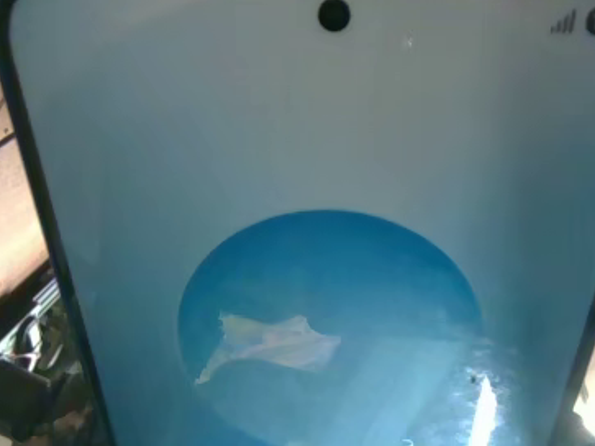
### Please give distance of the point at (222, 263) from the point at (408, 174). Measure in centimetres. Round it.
about 3 centimetres

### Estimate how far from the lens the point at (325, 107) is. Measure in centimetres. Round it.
about 6 centimetres

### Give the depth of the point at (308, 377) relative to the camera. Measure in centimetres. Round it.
about 8 centimetres

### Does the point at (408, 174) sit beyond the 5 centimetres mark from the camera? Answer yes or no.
yes

